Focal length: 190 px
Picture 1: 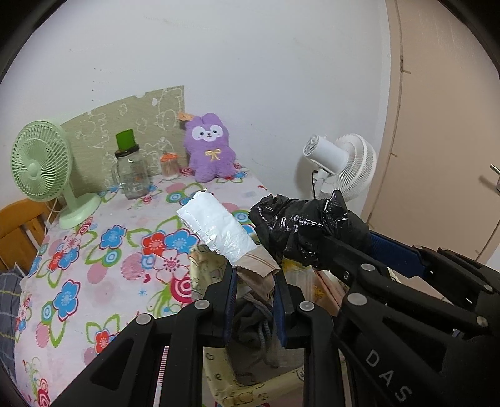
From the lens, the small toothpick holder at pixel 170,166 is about 517 millimetres away.
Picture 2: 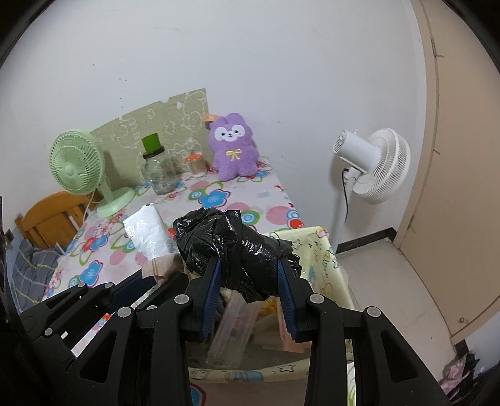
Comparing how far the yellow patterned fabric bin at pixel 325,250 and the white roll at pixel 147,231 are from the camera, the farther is the yellow patterned fabric bin.
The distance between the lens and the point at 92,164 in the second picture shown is 397 millimetres.
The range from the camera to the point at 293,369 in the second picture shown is 101 millimetres.
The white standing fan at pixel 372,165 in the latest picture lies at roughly 529 millimetres from the camera.
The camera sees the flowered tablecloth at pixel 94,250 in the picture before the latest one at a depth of 305 millimetres.
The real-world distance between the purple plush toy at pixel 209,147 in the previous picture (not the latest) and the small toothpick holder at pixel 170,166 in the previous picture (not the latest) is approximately 132 millimetres.
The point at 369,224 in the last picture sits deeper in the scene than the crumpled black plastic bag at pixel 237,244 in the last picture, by 894 millimetres.
